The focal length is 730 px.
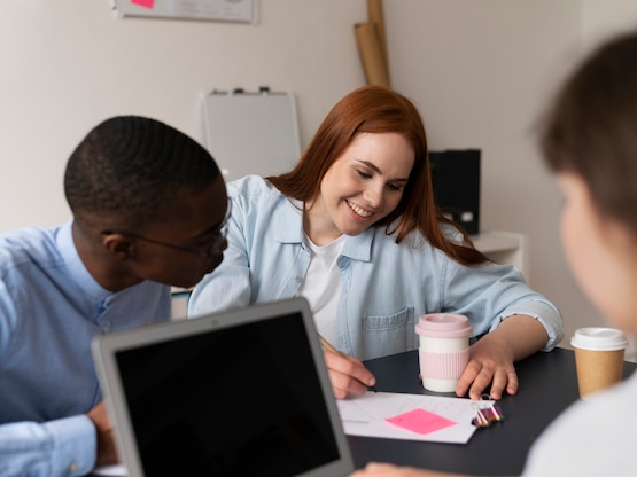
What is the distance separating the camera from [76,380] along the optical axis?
1.07m

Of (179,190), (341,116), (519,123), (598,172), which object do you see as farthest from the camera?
(519,123)

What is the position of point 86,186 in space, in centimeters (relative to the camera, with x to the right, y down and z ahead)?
(-31, -7, 99)

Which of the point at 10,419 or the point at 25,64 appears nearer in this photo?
the point at 10,419

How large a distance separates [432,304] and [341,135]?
43 cm

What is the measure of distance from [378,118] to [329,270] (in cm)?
36

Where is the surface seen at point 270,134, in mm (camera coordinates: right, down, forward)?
(-194, -418, 2937)

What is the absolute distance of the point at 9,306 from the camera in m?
0.97

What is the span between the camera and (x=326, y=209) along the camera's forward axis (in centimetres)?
166

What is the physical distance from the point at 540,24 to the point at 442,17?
682 millimetres

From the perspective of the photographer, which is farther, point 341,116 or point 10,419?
point 341,116

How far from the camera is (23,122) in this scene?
246 centimetres

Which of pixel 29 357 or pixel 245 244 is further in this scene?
pixel 245 244

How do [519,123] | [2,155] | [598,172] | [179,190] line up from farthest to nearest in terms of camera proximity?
1. [519,123]
2. [2,155]
3. [179,190]
4. [598,172]

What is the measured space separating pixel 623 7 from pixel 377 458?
3390 mm

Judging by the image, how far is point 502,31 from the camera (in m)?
3.61

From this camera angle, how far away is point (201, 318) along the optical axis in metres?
0.83

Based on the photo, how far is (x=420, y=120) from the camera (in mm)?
1587

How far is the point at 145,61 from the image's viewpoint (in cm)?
266

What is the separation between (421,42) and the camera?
333 cm

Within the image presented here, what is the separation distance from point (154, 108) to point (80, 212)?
5.72ft

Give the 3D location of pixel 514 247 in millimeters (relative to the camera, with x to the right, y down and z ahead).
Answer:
(857, 38, 3177)

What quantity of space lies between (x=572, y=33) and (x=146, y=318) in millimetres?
3317
